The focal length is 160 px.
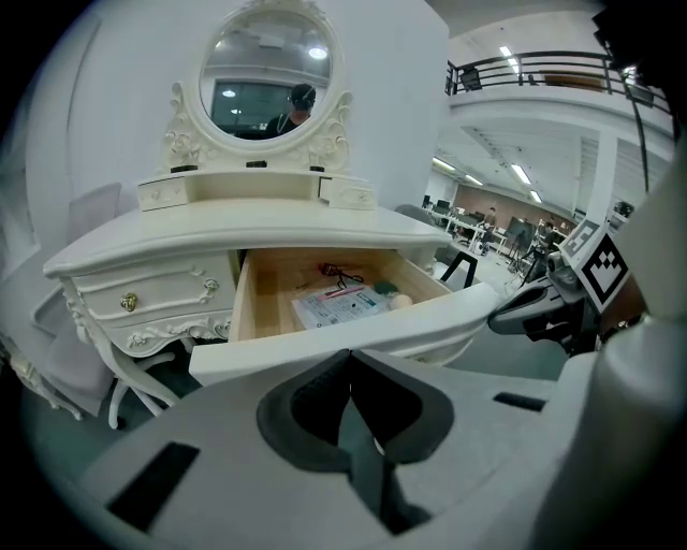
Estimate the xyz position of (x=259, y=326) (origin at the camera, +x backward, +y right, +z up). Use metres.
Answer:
(-0.228, -0.137, -0.085)

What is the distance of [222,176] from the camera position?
1.200 ft

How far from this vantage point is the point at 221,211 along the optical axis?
10.87 inches

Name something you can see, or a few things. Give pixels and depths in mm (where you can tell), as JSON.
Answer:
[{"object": "printed packet", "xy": [341, 306], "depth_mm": 284}, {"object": "oval mirror", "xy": [269, 66]}]

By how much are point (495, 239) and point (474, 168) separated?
2.69 meters

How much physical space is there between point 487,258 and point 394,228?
19.621ft

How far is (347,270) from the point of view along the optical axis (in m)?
0.39

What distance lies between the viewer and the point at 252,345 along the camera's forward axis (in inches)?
4.23

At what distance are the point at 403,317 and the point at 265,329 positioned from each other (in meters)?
0.20

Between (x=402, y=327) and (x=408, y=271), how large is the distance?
0.21m

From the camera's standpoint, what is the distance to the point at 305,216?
28.7cm

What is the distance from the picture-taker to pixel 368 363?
0.08 meters

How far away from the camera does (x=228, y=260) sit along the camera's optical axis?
220mm

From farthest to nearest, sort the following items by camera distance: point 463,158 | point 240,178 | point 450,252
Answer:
point 463,158 > point 450,252 > point 240,178

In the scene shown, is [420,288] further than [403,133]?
No

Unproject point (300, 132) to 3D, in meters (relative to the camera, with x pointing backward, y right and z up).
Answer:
(-0.431, -0.156, 0.466)

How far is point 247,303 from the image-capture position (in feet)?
0.63

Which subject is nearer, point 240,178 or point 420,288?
point 420,288
